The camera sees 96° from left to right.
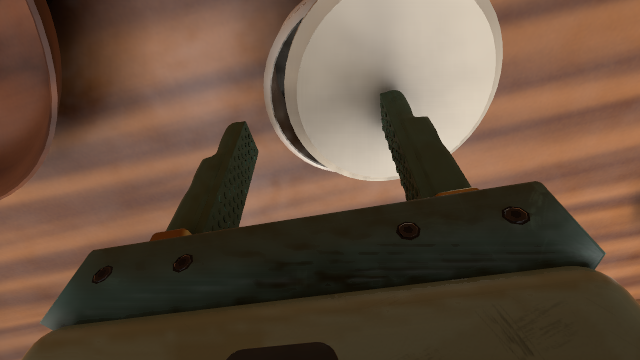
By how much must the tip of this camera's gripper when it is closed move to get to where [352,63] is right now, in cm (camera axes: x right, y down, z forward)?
(1.7, -2.4, -1.7)

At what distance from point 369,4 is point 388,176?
3.44 inches

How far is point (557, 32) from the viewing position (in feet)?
0.68

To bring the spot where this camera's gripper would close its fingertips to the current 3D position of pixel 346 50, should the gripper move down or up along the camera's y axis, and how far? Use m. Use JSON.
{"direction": "up", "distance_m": 0.029}

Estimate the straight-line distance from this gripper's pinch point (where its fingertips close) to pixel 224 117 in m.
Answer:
0.11

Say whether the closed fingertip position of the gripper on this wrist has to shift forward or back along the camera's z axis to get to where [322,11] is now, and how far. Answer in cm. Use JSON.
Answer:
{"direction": "back", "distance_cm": 2.7}

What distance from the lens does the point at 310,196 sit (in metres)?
0.27

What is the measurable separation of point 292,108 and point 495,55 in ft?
0.32

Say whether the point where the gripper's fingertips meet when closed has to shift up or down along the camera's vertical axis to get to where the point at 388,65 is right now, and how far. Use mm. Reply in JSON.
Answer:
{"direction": "up", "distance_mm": 24}

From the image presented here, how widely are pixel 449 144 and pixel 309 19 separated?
0.10m

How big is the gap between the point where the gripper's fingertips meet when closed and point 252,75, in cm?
9.0

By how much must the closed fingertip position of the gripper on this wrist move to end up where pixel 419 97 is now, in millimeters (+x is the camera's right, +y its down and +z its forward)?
(52, -12, -6)

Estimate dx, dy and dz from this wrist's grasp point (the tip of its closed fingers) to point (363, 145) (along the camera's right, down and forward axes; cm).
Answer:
(2.6, 1.0, 0.6)

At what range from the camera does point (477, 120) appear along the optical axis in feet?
0.50

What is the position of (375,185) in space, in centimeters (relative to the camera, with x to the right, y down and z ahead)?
(5.2, 0.5, 27.1)

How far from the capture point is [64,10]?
18.4cm

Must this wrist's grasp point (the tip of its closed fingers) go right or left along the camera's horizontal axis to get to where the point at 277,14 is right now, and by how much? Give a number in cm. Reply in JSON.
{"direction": "left", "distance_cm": 2.5}

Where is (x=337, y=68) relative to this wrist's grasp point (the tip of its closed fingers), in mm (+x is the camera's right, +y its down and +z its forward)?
(11, -22, -16)

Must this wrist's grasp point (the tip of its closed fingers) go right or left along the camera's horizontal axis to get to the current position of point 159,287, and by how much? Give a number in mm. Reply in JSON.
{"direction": "left", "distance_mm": 32}

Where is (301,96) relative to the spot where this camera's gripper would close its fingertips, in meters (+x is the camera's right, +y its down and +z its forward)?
(-0.006, -0.011, -0.010)
